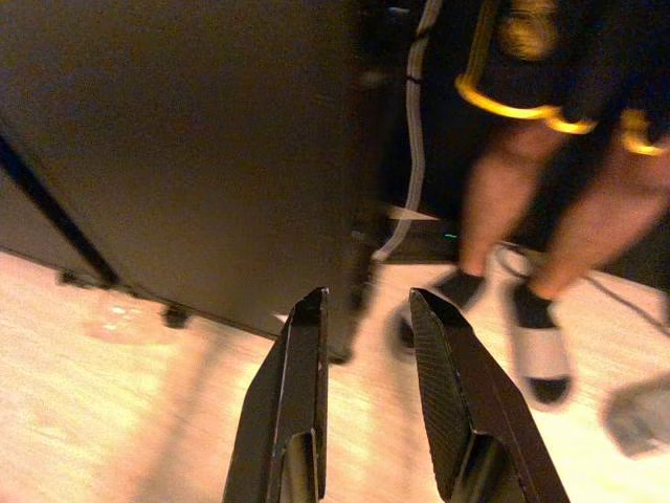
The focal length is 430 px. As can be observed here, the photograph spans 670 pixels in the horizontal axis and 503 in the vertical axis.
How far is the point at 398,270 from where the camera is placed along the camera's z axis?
0.957m

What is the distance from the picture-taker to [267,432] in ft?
0.225

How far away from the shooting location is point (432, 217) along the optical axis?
3.167 ft

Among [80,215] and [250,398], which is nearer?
[250,398]

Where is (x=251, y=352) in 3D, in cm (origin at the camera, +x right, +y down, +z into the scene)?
(-16.6, 20.7, 85.8)

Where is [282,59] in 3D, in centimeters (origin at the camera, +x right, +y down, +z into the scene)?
(-4.1, -14.4, 32.9)

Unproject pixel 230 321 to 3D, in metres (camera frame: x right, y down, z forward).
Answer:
(-0.200, 0.140, 0.829)

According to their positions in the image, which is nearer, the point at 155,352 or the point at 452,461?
the point at 452,461

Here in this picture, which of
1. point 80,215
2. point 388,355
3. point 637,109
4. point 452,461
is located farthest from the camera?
point 388,355

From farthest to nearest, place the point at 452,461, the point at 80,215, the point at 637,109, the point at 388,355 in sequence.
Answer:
the point at 388,355 → the point at 80,215 → the point at 637,109 → the point at 452,461

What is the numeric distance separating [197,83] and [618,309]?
91.1 cm

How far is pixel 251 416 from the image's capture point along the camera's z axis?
0.241ft

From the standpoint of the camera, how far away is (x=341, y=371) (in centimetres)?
83.1

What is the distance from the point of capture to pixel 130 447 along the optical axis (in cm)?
76.1

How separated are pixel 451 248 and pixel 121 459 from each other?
74.3cm

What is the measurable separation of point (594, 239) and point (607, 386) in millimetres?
325

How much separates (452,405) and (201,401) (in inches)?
32.19

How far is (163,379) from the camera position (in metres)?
0.830

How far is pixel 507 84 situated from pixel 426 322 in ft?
1.454

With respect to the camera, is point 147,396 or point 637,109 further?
point 147,396

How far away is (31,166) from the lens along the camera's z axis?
58.6 cm

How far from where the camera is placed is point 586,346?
85.1 cm

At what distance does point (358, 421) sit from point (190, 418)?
0.306m
